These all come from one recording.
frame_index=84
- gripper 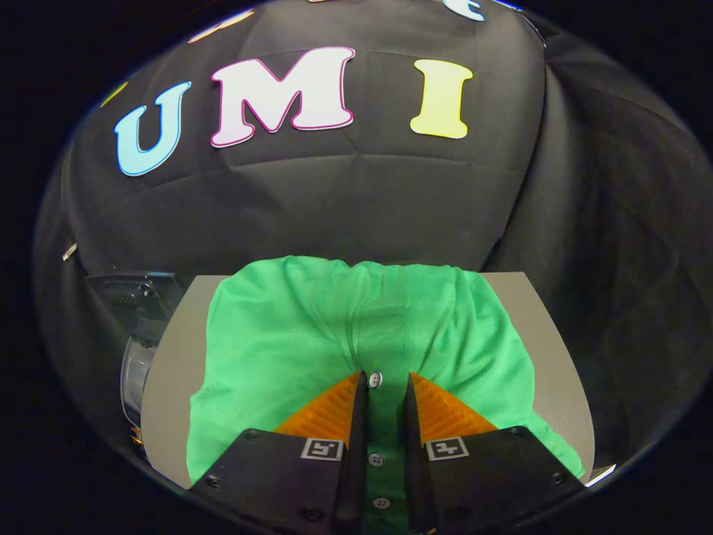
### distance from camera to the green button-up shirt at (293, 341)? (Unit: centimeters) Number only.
15.5

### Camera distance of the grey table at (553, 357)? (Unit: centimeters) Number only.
15.1

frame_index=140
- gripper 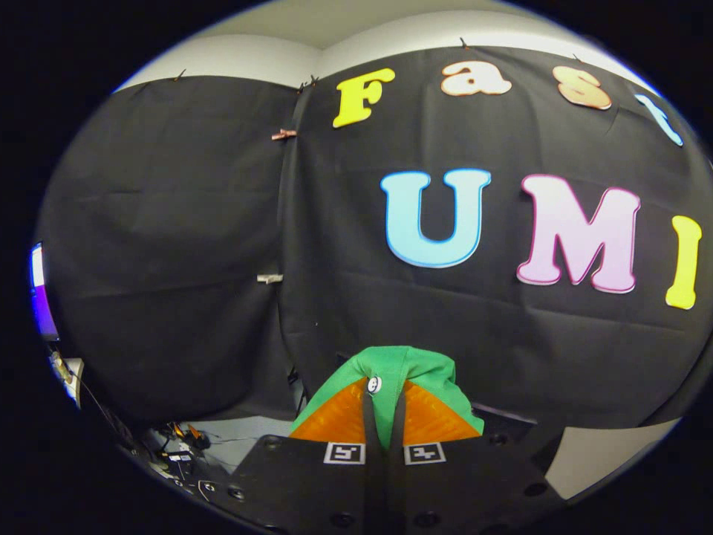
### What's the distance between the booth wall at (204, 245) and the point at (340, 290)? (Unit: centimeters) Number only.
57.4

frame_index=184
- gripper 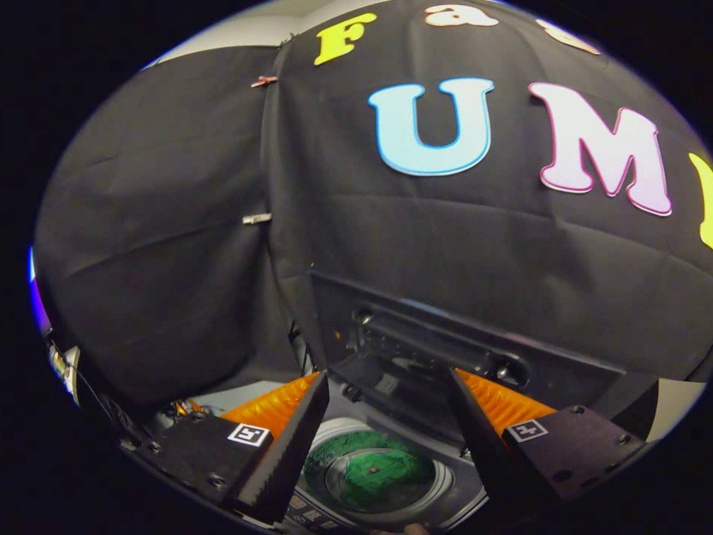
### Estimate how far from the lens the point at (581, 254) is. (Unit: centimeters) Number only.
34.4

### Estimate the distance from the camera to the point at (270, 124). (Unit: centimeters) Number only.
78.1

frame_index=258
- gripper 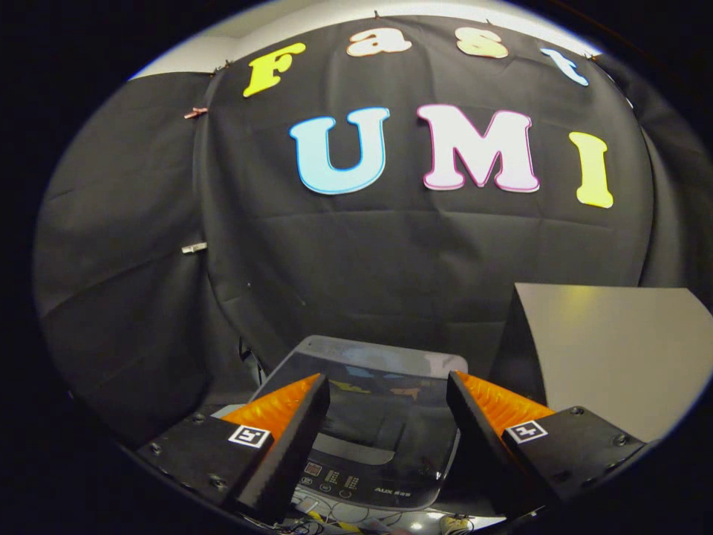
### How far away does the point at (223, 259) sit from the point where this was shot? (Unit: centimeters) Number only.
94.2

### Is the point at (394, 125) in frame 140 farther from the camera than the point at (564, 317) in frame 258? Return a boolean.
True

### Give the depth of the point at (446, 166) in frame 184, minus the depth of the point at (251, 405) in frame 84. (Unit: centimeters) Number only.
36.6

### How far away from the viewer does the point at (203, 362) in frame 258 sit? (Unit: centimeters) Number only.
97.5

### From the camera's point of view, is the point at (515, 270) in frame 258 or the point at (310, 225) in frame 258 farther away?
point at (310, 225) in frame 258

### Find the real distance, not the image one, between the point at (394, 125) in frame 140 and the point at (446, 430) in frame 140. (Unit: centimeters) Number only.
91.0

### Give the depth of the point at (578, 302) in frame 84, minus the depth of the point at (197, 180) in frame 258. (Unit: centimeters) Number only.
-38.7

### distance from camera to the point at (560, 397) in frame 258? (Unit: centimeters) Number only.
9.4

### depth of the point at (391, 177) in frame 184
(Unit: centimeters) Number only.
58.2

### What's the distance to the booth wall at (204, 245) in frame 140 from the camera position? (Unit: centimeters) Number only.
81.0

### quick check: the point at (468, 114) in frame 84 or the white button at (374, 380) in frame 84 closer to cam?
white button at (374, 380) in frame 84

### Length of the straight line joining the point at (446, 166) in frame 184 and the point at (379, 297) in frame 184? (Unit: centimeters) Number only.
44.2

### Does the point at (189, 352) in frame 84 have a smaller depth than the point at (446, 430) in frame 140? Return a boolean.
False

